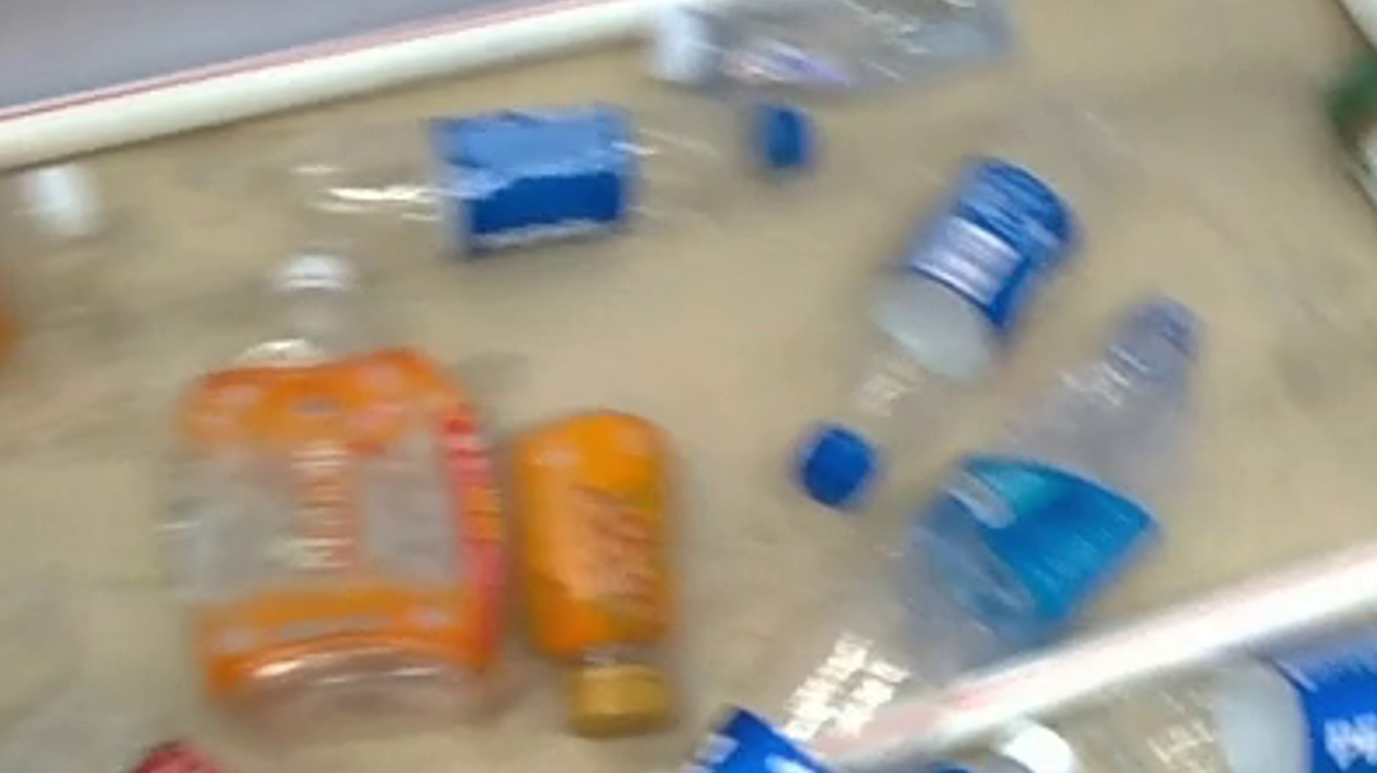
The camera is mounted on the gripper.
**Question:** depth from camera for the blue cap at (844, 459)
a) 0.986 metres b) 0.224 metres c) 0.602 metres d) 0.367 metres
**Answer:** c)

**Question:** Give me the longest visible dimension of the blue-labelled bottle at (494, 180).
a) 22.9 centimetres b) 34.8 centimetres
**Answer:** a)

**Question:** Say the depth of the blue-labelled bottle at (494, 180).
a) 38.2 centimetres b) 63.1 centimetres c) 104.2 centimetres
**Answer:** b)

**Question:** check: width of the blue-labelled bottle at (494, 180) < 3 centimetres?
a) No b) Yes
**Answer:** a)

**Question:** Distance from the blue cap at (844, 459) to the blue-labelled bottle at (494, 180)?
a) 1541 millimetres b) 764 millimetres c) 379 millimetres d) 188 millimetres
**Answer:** d)

